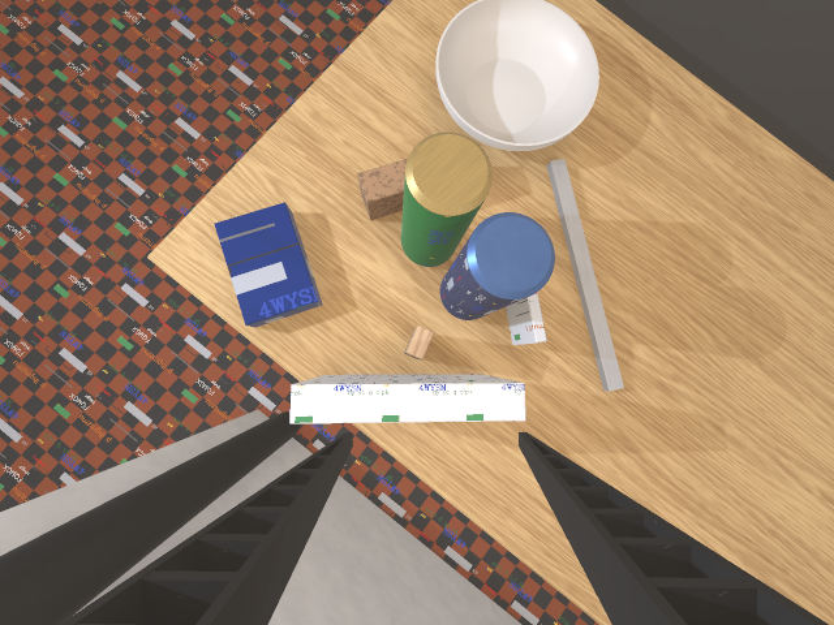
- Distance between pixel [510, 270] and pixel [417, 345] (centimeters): 9.3
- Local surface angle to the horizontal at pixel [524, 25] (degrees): 46
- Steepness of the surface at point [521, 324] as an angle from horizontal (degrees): 90
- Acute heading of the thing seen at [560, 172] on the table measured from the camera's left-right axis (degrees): 78
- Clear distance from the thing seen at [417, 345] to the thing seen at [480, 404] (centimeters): 1.4
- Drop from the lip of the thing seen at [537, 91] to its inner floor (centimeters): 3.6
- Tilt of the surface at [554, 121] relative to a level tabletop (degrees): 32
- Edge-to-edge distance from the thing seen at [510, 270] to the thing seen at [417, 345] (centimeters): 3.0
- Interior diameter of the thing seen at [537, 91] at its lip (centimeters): 14.7
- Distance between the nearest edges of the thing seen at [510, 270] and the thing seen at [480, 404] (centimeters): 4.9
